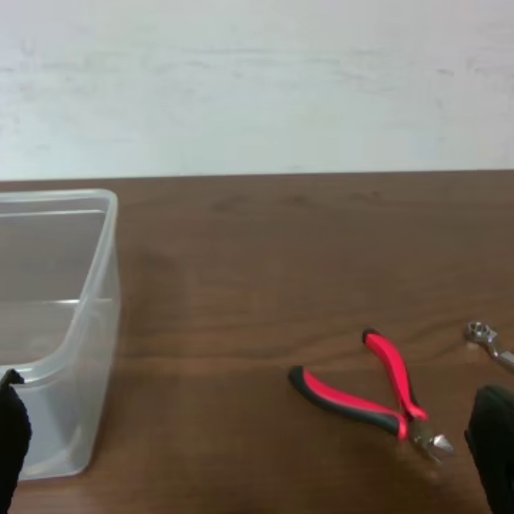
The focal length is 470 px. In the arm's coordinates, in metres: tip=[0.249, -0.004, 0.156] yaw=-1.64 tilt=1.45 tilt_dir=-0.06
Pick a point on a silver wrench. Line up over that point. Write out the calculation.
Silver wrench: pixel (481, 334)
Spot straight below the gripper: below the picture
Gap right in the picture: about 0.173 m
Gap up in the picture: about 0.206 m
Picture right, in the arm's axes = (cos(yaw), sin(yaw)) = (cos(-1.64), sin(-1.64)) = (-0.069, -0.998)
Picture up, in the arm's axes = (-sin(yaw), cos(yaw)) = (0.998, -0.069)
Move = gap right * picture right + gap up * picture up = 0.173 * (-0.069, -0.998) + 0.206 * (0.998, -0.069) = (0.194, -0.187) m
Goal = tip + move = (0.249, -0.004) + (0.194, -0.187) = (0.443, -0.191) m
Distance to move = sqrt(0.194^2 + (-0.187)^2) = 0.269 m
Lined up already (within 0.02 m)? 0.269 >= 0.02, so no
